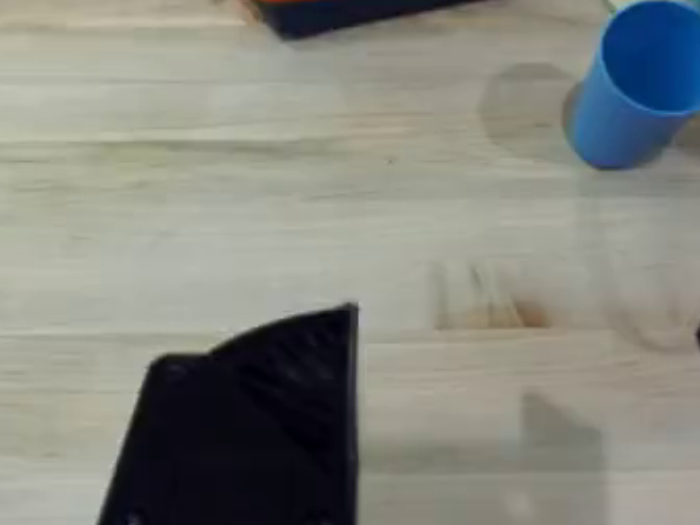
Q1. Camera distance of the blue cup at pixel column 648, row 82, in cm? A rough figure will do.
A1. From the lens, the blue cup at pixel column 648, row 82 is about 50 cm away.

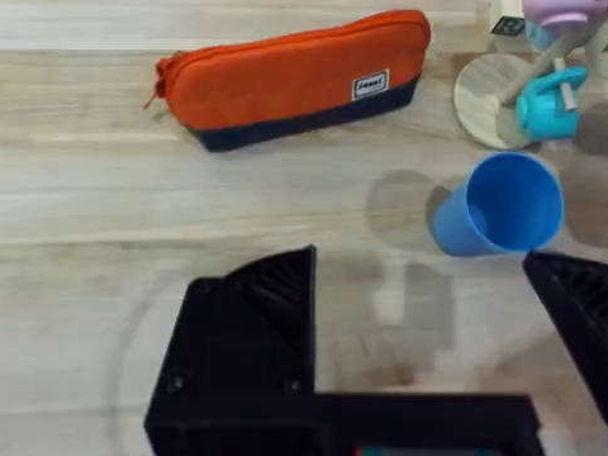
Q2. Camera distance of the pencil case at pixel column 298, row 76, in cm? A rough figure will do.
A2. From the lens, the pencil case at pixel column 298, row 76 is about 37 cm away.

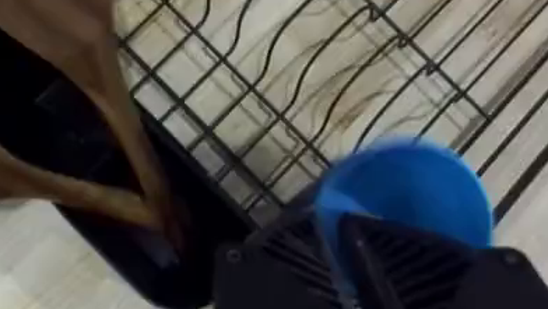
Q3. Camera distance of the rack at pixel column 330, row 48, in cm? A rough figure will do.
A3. From the lens, the rack at pixel column 330, row 48 is about 39 cm away.

